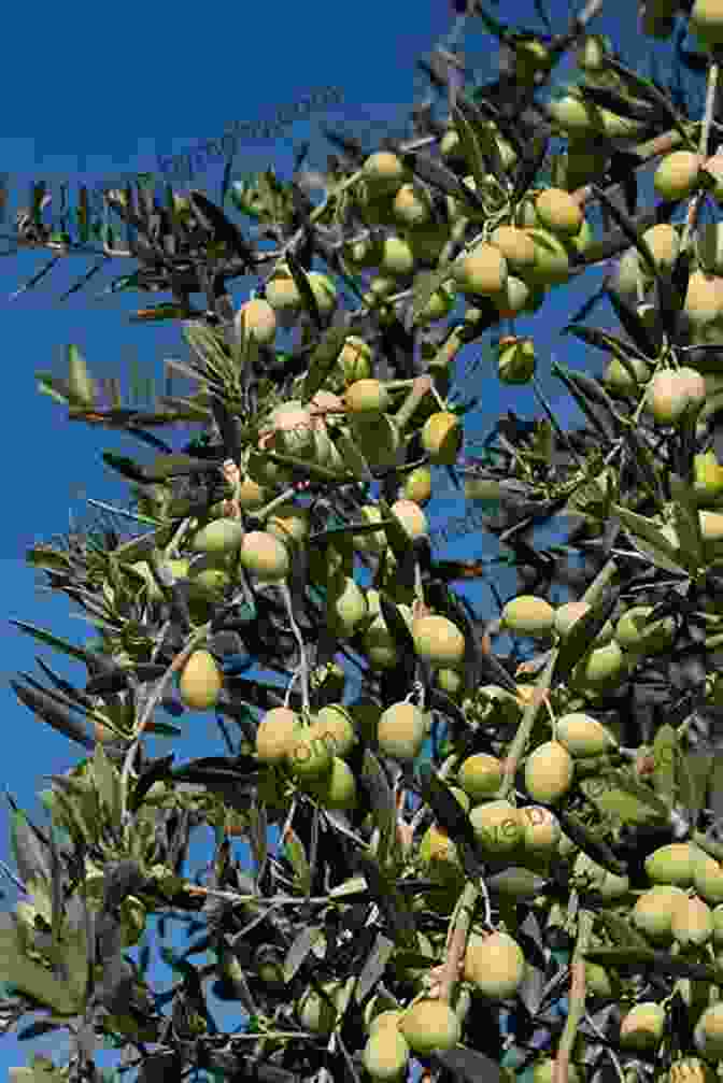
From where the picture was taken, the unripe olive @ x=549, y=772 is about 0.84m away.
